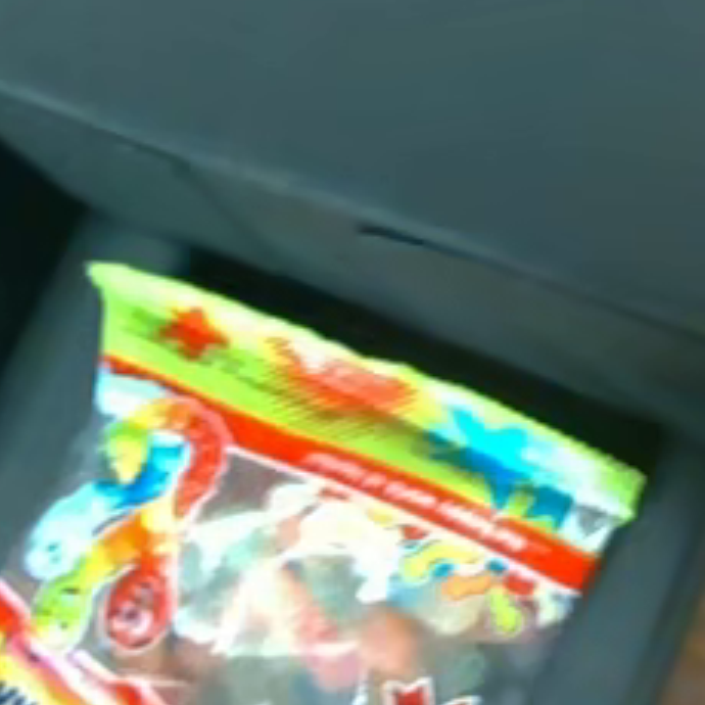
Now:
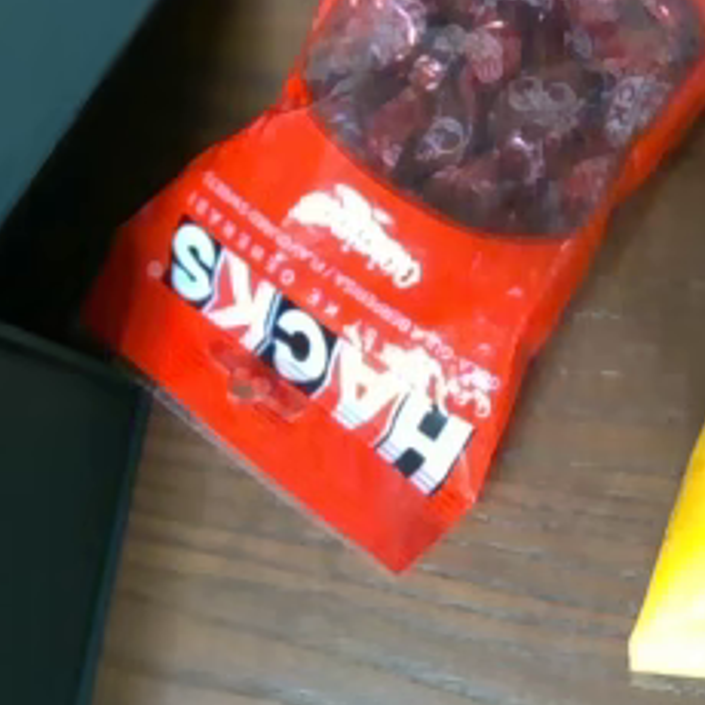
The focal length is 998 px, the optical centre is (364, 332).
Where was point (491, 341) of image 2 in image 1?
out of view
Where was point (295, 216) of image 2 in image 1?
out of view
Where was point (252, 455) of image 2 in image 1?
out of view
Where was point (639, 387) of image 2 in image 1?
out of view
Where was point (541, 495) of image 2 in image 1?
out of view
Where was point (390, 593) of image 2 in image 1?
out of view
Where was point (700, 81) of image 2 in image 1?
out of view
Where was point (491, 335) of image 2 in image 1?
out of view
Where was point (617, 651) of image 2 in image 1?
out of view
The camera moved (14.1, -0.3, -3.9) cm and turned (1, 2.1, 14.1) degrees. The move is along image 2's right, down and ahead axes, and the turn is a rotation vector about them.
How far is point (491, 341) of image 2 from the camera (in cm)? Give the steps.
Match in image 1: out of view, so can't triangulate
Depth by eye ≈ 21.4 cm
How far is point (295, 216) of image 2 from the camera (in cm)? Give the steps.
Match in image 1: out of view, so can't triangulate
Depth by eye ≈ 22.6 cm
